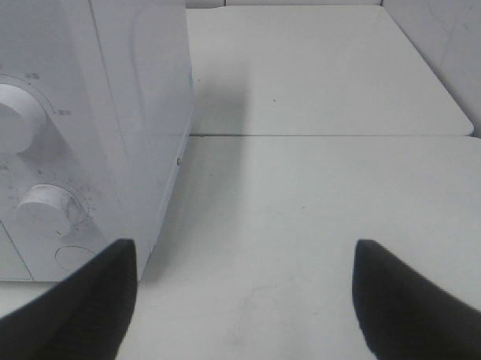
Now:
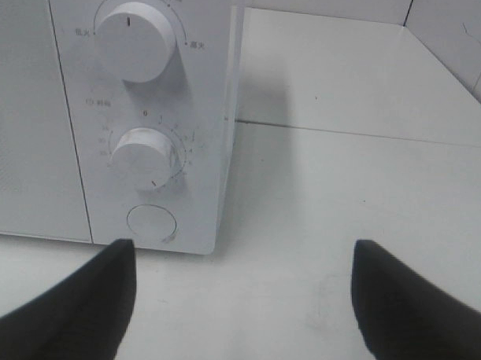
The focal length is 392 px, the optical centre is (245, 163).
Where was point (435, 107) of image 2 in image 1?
[396, 96]
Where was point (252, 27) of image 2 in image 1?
[222, 29]
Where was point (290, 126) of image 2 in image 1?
[244, 135]
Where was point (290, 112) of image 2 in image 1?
[246, 120]
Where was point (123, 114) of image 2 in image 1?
[21, 174]
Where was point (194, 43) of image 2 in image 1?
[61, 111]
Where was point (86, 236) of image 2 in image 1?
[26, 276]
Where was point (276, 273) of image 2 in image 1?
[206, 291]
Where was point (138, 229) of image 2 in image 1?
[68, 266]
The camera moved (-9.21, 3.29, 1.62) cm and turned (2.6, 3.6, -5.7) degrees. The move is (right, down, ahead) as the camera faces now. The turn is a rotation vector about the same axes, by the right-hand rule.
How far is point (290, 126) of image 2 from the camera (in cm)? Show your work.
In image 1: (244, 135)
Lens distortion: small
Without the rotation = (244, 135) rotated by (-2.6, -3.6, 5.7) degrees = (221, 152)
Parallax in x = 221 - 290 = -69 px
Pixels from centre = 221 - 245 = -24 px
Depth = (focal length * move right - pixels from centre * move ahead) / parallax = (392 * (-9.21) - (-24) * 1.62) / (-69) = (-3610.32 - (-38.88)) / (-69) = -3571.44 / (-69) = 51.8 cm
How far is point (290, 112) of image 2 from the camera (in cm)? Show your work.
In image 1: (246, 120)
Lens distortion: small
Without the rotation = (246, 120) rotated by (-2.6, -3.6, 5.7) degrees = (225, 137)
Parallax in x = 225 - 290 = -65 px
Pixels from centre = 225 - 245 = -20 px
Depth = (focal length * move right - pixels from centre * move ahead) / parallax = (392 * (-9.21) - (-20) * 1.62) / (-65) = (-3610.32 - (-32.4)) / (-65) = -3577.92 / (-65) = 55.0 cm
